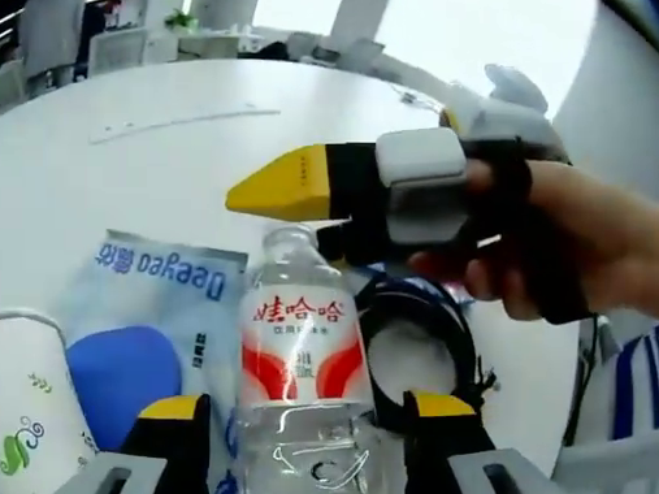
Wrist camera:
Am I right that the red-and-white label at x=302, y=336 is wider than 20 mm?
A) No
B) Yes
B) Yes

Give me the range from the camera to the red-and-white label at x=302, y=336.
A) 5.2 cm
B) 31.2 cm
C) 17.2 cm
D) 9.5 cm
D) 9.5 cm

